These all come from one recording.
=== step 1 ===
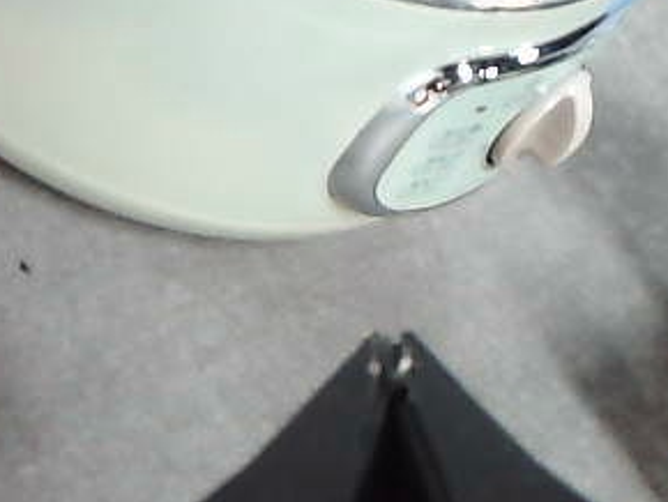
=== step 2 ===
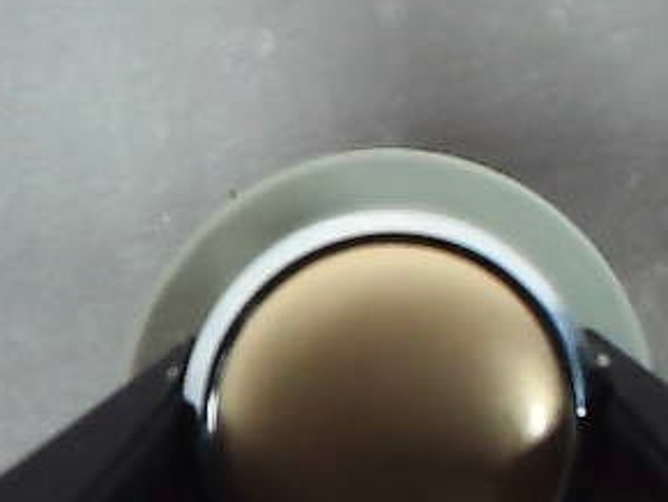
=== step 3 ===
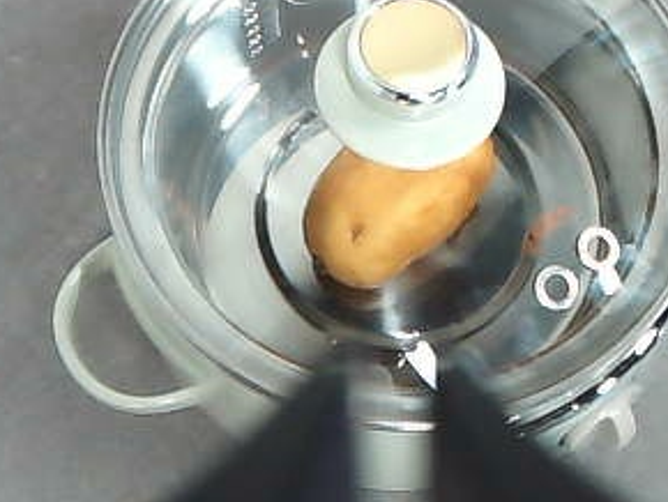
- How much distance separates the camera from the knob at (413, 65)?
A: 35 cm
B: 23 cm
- A
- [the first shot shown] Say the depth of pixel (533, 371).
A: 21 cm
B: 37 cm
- B
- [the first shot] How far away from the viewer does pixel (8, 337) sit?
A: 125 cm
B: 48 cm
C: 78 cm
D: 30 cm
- D
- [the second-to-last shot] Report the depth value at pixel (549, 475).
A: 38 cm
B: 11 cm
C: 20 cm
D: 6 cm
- B
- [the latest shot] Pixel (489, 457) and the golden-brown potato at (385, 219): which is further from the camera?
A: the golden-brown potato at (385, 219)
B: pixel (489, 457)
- A
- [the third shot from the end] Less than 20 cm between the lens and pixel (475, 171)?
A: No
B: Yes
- A
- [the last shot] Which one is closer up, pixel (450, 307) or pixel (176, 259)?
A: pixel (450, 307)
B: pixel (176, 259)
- B
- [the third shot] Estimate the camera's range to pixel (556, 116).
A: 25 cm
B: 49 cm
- B
